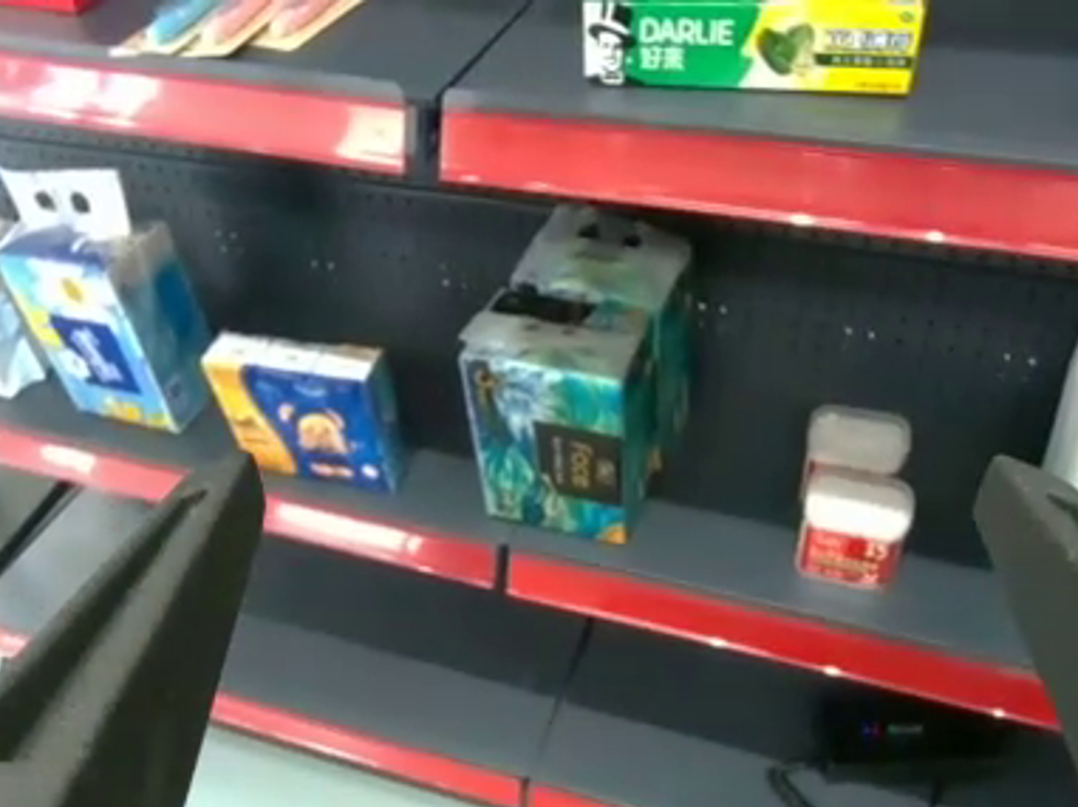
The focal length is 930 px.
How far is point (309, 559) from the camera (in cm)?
122.6
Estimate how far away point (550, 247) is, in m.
0.780
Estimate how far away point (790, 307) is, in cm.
85.0
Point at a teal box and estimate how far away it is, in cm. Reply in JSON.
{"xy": [570, 369], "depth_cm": 68.7}
